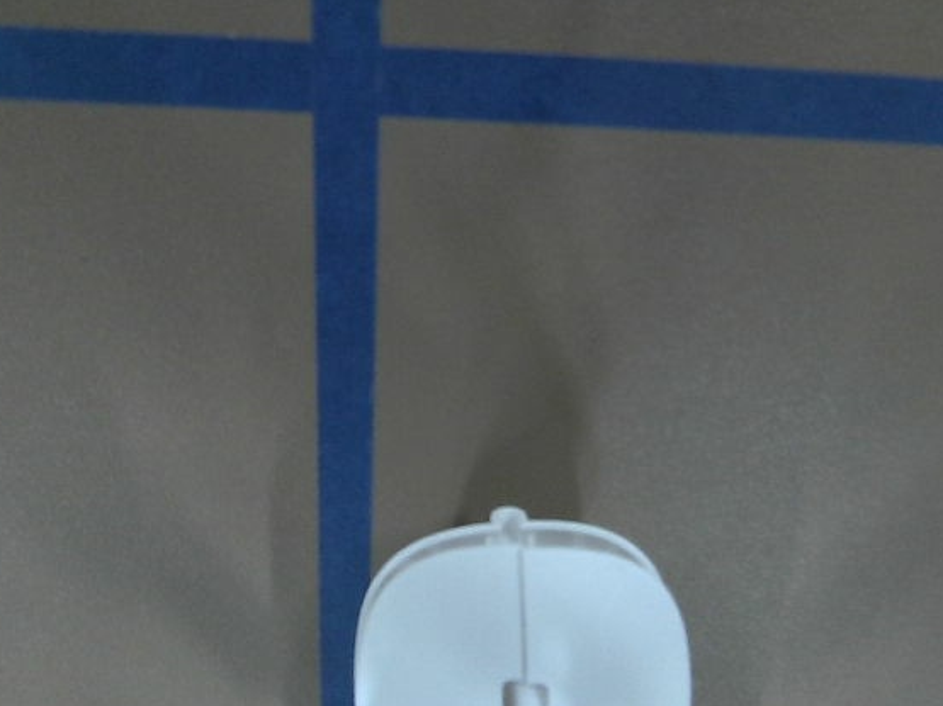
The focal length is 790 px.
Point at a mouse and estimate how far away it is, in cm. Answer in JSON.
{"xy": [522, 654], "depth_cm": 13.3}
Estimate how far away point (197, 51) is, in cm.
11.6
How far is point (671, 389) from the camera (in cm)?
14.1
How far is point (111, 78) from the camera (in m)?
0.117
